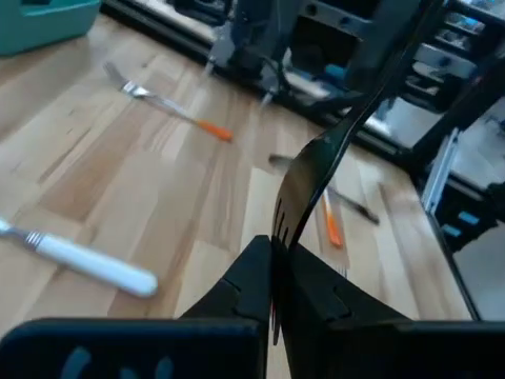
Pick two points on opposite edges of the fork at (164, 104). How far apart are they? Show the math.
Actual size ≈ 17.7 cm
Endpoints: (105, 70), (228, 142)
Apparent size = sqrt((228 - 105)^2 + (142 - 70)^2) = 143 px
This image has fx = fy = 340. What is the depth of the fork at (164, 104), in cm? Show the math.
Distance = focal length * actual size / apparent size = 340 * 17.7 / 143 = 42.1 cm
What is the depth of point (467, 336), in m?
0.035
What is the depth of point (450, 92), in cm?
21.4
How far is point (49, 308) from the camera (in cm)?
21.5
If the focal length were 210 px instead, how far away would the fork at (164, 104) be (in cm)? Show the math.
Distance = focal length * actual size / apparent size = 210 * 17.7 / 143 = 26.0 cm
